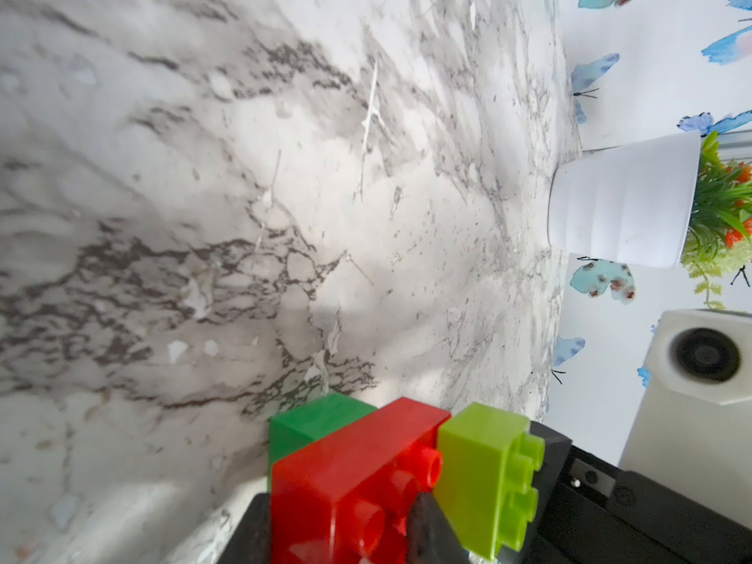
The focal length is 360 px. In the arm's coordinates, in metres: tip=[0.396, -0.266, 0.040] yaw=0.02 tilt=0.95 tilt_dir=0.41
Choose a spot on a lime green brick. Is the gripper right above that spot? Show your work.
Lime green brick: pixel (482, 478)
Where the gripper would land: (266, 470)
Error right in the image ≈ 0.021 m
Error up in the image ≈ 0.010 m (as if seen from straight overhead; perspective puts the point's pixel below the landing spot)
Image right, in the arm's axes = (cos(yaw), sin(yaw)) = (cos(0.02), sin(0.02)) = (1.000, 0.020)
Image up, in the arm's axes = (-sin(yaw), cos(yaw)) = (-0.020, 1.000)
Move = error right × image right + error up × image up = 0.021 × (1.000, 0.020) + 0.010 × (-0.020, 1.000) = (0.021, 0.010) m
New position = tip + move = (0.396, -0.266) + (0.021, 0.010) = (0.417, -0.256) m
Distance to move = √(0.021² + 0.010²) = 0.023 m
Lined up (within 0.02 m)? 0.023 ≥ 0.02, so no
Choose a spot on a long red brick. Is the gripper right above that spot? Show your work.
Long red brick: pixel (348, 478)
Where the gripper would land: (266, 470)
Error right in the image ≈ -0.012 m (as if seen from straight overhead; perspective puts the point's pixel right of the landing spot)
Error up in the image ≈ 0.018 m (as if seen from straight overhead; perspective puts the point's pixel below the landing spot)
Image right, in the arm's axes = (cos(yaw), sin(yaw)) = (cos(0.02), sin(0.02)) = (1.000, 0.020)
Image up, in the arm's axes = (-sin(yaw), cos(yaw)) = (-0.020, 1.000)
Move = error right × image right + error up × image up = -0.012 × (1.000, 0.020) + 0.018 × (-0.020, 1.000) = (-0.012, 0.018) m
New position = tip + move = (0.396, -0.266) + (-0.012, 0.018) = (0.384, -0.248) m
Distance to move = √((-0.012)² + 0.018²) = 0.022 m
Lined up (within 0.02 m)? 0.022 ≥ 0.02, so no
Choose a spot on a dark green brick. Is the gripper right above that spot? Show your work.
Dark green brick: pixel (309, 427)
Where the gripper would land: (266, 470)
Error right in the image ≈ 0.003 m
Error up in the image ≈ 0.017 m
Image right, in the arm's axes = (cos(yaw), sin(yaw)) = (cos(0.02), sin(0.02)) = (1.000, 0.020)
Image up, in the arm's axes = (-sin(yaw), cos(yaw)) = (-0.020, 1.000)
Move = error right × image right + error up × image up = 0.003 × (1.000, 0.020) + 0.017 × (-0.020, 1.000) = (0.003, 0.017) m
New position = tip + move = (0.396, -0.266) + (0.003, 0.017) = (0.399, -0.249) m
Distance to move = √(0.003² + 0.017²) = 0.017 m
Lined up (within 0.02 m)? 0.017 < 0.02, so yes
